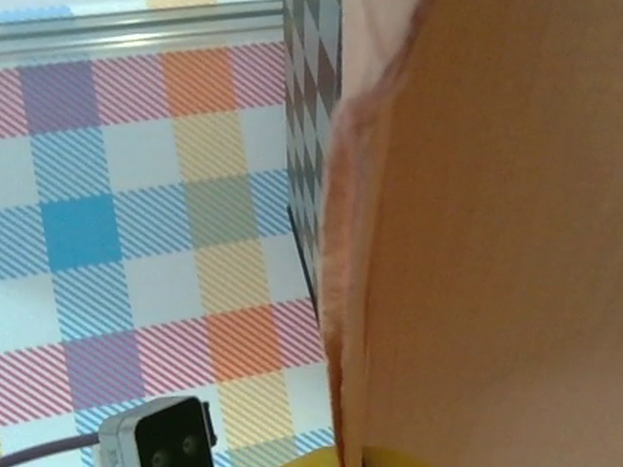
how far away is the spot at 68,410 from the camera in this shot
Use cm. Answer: 71.2 centimetres.
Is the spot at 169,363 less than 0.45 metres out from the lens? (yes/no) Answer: No.
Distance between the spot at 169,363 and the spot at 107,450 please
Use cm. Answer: 50.5 centimetres.
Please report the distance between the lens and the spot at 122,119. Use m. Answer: 0.764 metres.
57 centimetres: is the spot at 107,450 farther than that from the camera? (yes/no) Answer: No.
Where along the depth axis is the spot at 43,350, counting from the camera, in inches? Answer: 28.3 inches.
